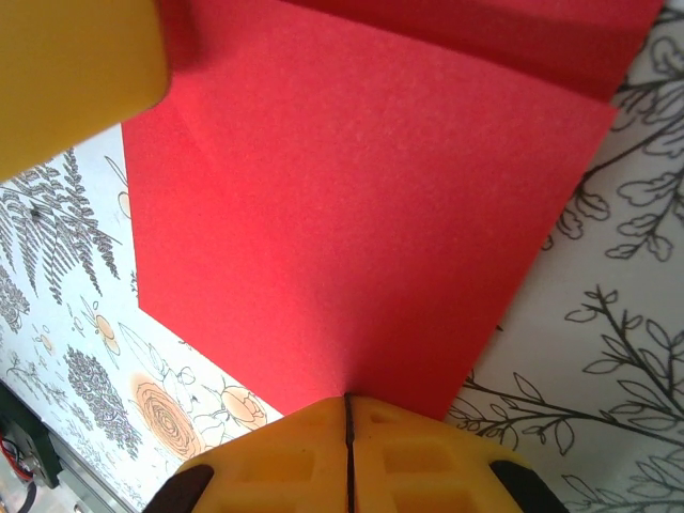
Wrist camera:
1. How far the fingers are from the sheet at <363, 214>?
(A) 0.049m
(B) 0.078m
(C) 0.126m
A
